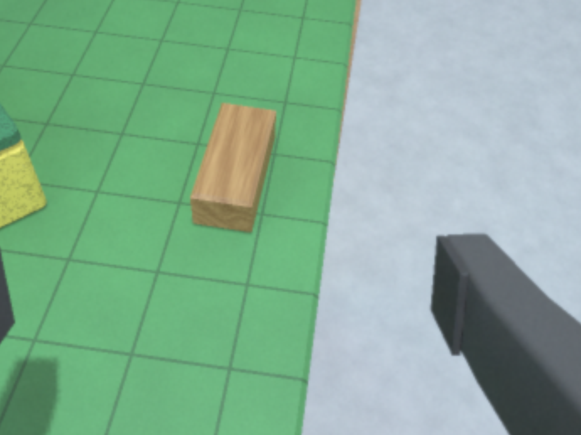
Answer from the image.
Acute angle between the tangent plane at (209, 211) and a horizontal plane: 90 degrees
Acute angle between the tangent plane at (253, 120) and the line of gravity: 90 degrees
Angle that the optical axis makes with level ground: 52 degrees
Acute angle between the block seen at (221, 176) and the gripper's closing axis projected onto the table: 79 degrees
